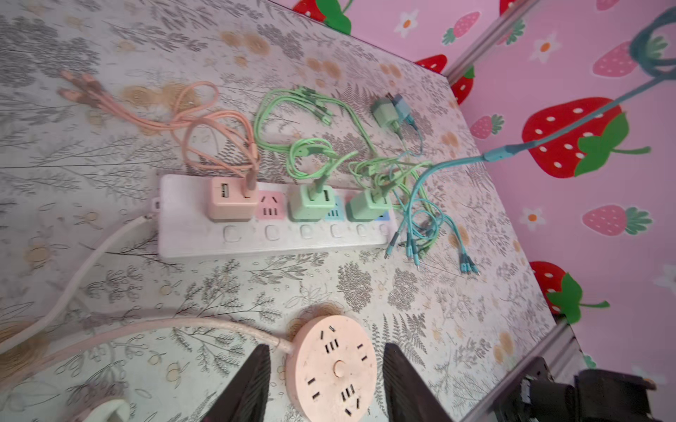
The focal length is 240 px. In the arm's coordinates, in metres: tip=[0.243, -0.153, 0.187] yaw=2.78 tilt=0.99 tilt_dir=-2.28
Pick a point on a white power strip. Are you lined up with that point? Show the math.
White power strip: at (190, 234)
Going straight down, the gripper lands at: (241, 348)
Offset right in the picture ~ -0.065 m
Offset up in the picture ~ 0.091 m
Picture right, in the arm's axes = (cos(yaw), sin(yaw)) = (cos(2.78), sin(2.78)) = (-0.935, 0.354)
Picture up, in the arm's axes = (-sin(yaw), cos(yaw)) = (-0.354, -0.935)
Move = offset right * picture right + offset up * picture up = -0.065 * (-0.935, 0.354) + 0.091 * (-0.354, -0.935) = (0.029, -0.108) m
Target = tip + move = (0.243, -0.153) + (0.029, -0.108) = (0.272, -0.261) m
Distance to move = sqrt(0.029**2 + (-0.108)**2) = 0.112 m
Lined up (within 0.02 m)? 0.112 >= 0.02, so no
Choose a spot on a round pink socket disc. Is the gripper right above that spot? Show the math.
Round pink socket disc: at (335, 368)
Going straight down, the gripper lands at: (241, 348)
Offset right in the picture ~ 0.093 m
Offset up in the picture ~ -0.019 m
Picture right, in the arm's axes = (cos(yaw), sin(yaw)) = (cos(2.78), sin(2.78)) = (-0.935, 0.354)
Picture up, in the arm's axes = (-sin(yaw), cos(yaw)) = (-0.354, -0.935)
Move = offset right * picture right + offset up * picture up = 0.093 * (-0.935, 0.354) + (-0.019) * (-0.354, -0.935) = (-0.080, 0.051) m
Target = tip + move = (0.243, -0.153) + (-0.080, 0.051) = (0.163, -0.102) m
Distance to move = sqrt((-0.080)**2 + 0.051**2) = 0.095 m
Lined up (within 0.02 m)? 0.095 >= 0.02, so no
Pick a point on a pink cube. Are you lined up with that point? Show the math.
Pink cube: at (228, 200)
Going straight down, the gripper lands at: (241, 348)
Offset right in the picture ~ -0.041 m
Offset up in the picture ~ 0.108 m
Picture right, in the arm's axes = (cos(yaw), sin(yaw)) = (cos(2.78), sin(2.78)) = (-0.935, 0.354)
Picture up, in the arm's axes = (-sin(yaw), cos(yaw)) = (-0.354, -0.935)
Move = offset right * picture right + offset up * picture up = -0.041 * (-0.935, 0.354) + 0.108 * (-0.354, -0.935) = (0.000, -0.115) m
Target = tip + move = (0.243, -0.153) + (0.000, -0.115) = (0.243, -0.268) m
Distance to move = sqrt(0.000**2 + (-0.115)**2) = 0.115 m
Lined up (within 0.02 m)? 0.115 >= 0.02, so no
